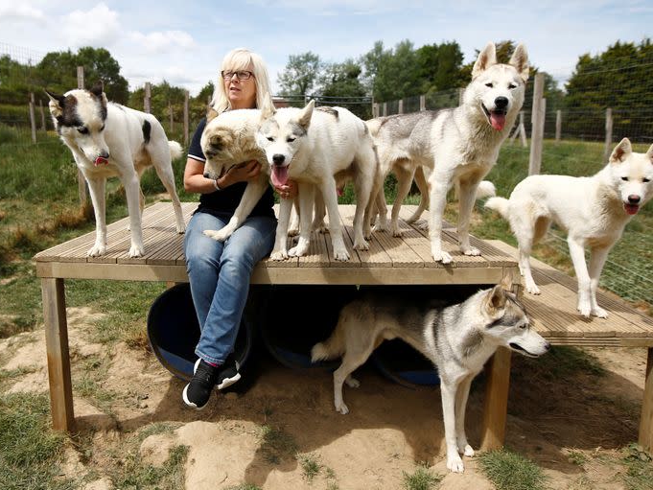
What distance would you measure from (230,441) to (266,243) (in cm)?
135

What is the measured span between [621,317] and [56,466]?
12.8ft

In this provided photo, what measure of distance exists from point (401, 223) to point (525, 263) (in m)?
1.26

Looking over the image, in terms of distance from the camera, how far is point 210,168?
297 cm

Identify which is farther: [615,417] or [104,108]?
[615,417]

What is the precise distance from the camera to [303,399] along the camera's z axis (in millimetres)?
3811

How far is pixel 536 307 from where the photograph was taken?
3.49 metres

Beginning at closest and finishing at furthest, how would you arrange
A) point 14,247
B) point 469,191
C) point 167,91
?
point 469,191 < point 14,247 < point 167,91

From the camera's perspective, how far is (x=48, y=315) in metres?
3.30

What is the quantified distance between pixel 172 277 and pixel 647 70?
758 cm

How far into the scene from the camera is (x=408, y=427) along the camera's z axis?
3511 millimetres

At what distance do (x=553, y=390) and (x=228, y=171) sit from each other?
329cm

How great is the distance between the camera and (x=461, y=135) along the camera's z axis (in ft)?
10.1

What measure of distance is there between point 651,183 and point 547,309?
1.08 metres

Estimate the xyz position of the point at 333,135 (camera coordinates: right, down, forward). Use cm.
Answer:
(5, -74, 322)

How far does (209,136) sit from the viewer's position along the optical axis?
284 centimetres

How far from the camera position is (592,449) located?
3.30 meters

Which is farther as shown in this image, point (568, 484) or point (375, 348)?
point (375, 348)

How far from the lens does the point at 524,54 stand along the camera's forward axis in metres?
2.99

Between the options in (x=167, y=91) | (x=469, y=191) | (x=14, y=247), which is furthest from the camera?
(x=167, y=91)

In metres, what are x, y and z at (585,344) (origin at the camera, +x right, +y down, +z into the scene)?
(1.69, 0.65, 3.06)

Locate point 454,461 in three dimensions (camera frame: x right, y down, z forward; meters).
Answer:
(0.81, 1.37, 2.99)
